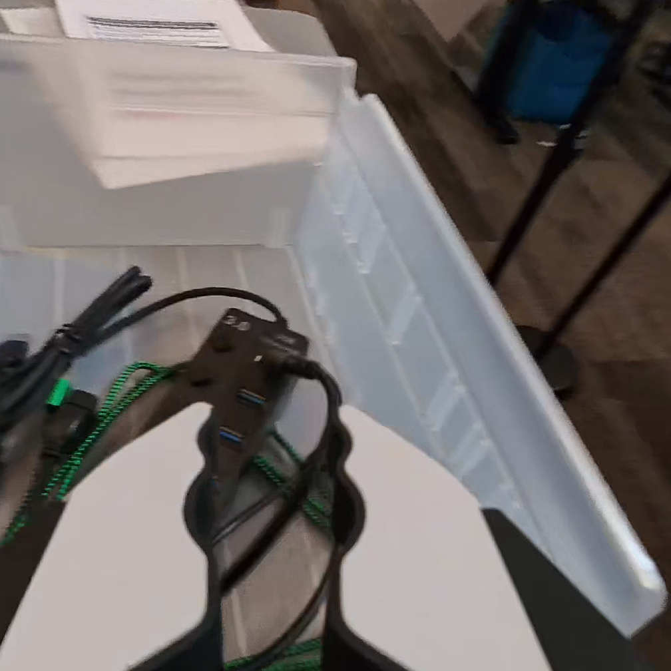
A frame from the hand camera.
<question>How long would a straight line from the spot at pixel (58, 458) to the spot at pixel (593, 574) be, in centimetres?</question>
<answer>19.1 cm</answer>
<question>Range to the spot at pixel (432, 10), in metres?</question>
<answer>2.461 m</answer>
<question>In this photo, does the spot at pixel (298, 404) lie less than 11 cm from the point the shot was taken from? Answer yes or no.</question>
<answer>no</answer>
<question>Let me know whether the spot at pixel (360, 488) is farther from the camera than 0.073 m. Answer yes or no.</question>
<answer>yes</answer>
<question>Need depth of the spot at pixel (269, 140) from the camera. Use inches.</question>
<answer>12.4 in</answer>
